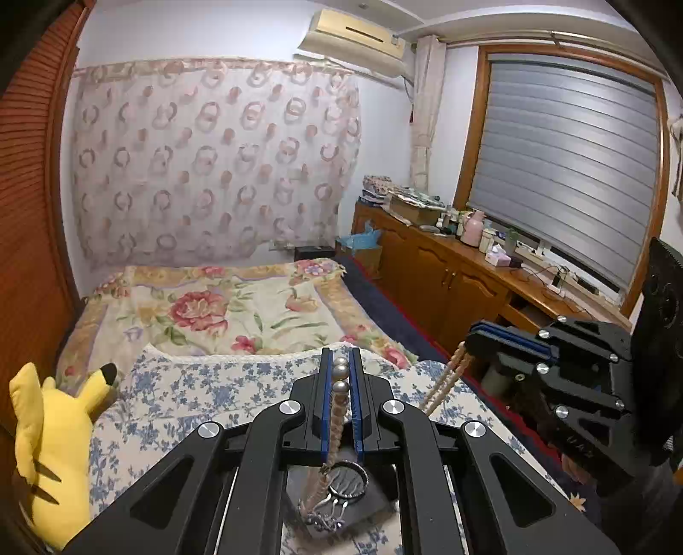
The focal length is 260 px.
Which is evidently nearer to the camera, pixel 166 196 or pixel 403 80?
pixel 166 196

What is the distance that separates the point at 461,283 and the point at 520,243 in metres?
0.58

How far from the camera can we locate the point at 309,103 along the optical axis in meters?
1.61

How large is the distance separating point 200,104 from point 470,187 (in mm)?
2075

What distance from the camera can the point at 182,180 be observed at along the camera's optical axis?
148.6cm

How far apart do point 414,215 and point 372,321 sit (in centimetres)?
96.9

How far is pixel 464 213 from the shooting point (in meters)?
1.63

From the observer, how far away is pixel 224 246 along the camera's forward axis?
1.90 meters

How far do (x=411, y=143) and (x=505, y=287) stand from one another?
1.60 m

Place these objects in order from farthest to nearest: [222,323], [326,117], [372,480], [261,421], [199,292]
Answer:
[326,117] > [199,292] > [222,323] > [372,480] > [261,421]

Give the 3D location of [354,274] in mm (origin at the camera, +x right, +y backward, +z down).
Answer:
(73, -1447, -87)

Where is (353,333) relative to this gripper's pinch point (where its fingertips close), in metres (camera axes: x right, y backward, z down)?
(0.048, -0.880, 0.132)

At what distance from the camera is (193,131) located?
135.1 centimetres

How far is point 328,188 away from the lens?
80.12 inches

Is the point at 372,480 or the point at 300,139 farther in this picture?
the point at 300,139

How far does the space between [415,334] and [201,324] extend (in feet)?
2.82

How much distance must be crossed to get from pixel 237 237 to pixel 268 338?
1.28 m

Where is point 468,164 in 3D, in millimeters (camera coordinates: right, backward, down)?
(967, -1661, -960)

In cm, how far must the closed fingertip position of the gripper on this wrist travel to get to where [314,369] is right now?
68.4

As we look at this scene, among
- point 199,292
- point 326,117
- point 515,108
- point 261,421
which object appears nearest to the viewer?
point 261,421

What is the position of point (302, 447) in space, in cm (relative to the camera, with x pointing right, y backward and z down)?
(-1.1, -6.6, 4.6)

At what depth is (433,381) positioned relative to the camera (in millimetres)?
476

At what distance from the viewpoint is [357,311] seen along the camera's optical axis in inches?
45.84

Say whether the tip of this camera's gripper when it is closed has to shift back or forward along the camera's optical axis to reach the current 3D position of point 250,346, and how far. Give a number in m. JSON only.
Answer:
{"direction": "forward", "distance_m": 0.728}

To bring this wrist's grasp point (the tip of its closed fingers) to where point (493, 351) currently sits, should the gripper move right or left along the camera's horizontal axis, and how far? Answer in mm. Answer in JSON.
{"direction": "right", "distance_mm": 87}

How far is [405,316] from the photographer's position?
45.93 inches

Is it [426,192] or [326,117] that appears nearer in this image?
[326,117]
